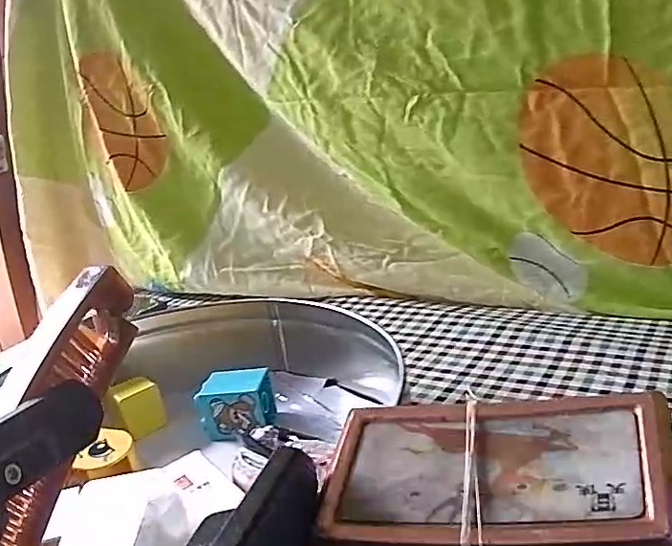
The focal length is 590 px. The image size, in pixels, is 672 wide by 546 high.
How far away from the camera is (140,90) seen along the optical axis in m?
0.597

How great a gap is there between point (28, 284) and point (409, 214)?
0.617 m

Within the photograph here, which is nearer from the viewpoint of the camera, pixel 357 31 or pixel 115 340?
pixel 115 340

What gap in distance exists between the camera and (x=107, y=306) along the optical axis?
0.168 m

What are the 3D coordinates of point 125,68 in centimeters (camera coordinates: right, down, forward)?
(-24.4, -22.2, 59.8)

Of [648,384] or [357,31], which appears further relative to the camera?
[357,31]

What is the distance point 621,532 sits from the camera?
0.084 metres

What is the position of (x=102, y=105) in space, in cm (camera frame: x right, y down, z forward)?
(-27.5, -18.6, 61.7)

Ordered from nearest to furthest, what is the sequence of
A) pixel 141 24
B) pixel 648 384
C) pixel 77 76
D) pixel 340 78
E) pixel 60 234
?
pixel 648 384
pixel 340 78
pixel 141 24
pixel 77 76
pixel 60 234

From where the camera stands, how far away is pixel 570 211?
1.343ft

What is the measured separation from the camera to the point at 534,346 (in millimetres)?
404

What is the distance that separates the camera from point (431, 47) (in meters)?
0.422

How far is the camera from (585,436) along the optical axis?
104 mm

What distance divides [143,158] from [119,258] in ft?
0.484

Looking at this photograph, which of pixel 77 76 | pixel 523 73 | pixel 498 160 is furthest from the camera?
pixel 77 76

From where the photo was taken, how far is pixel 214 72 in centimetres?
55.5

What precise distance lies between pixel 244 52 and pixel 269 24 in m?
0.042

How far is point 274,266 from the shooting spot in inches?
23.14

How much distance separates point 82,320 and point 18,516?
0.197 ft

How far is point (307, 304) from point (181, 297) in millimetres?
329

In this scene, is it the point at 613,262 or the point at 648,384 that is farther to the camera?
the point at 613,262

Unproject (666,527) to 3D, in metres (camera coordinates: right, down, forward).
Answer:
(0.054, 0.044, 0.081)

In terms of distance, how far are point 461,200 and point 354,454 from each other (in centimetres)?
36.7
